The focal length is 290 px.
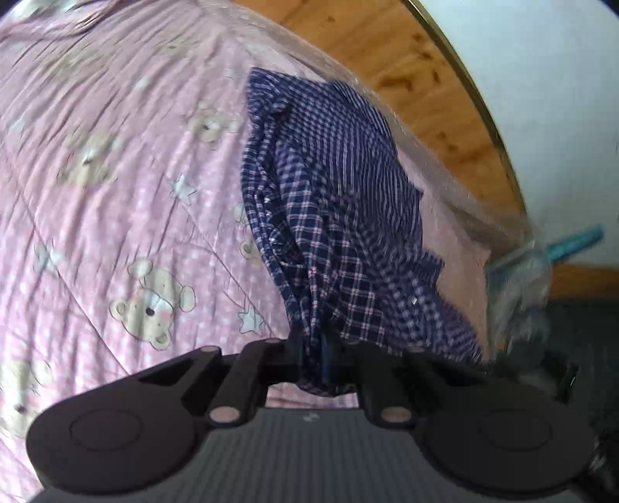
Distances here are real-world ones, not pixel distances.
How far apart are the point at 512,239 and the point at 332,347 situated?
3.024 feet

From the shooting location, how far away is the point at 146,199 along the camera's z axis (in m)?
0.195

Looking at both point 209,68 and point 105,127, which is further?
point 209,68

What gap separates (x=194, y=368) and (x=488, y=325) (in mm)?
946

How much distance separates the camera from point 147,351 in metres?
0.170

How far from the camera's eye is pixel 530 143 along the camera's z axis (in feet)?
1.542

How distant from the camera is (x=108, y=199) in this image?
172mm

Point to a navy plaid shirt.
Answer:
(340, 216)

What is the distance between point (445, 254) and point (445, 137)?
0.261m

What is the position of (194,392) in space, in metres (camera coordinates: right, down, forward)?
(-0.032, 0.035, 0.069)

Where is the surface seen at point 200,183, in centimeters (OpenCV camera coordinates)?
(-9.6, -7.1, 23.3)

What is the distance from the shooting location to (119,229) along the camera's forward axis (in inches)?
6.90

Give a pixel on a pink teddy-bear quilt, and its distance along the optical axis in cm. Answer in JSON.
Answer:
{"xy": [116, 201], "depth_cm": 17.6}

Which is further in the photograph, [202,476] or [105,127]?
[105,127]

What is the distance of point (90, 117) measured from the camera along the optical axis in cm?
16.4

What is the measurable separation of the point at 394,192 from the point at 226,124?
29.8 centimetres

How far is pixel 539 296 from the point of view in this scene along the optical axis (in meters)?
0.838

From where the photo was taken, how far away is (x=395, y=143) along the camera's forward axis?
53.0 centimetres

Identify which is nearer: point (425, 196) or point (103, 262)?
point (103, 262)
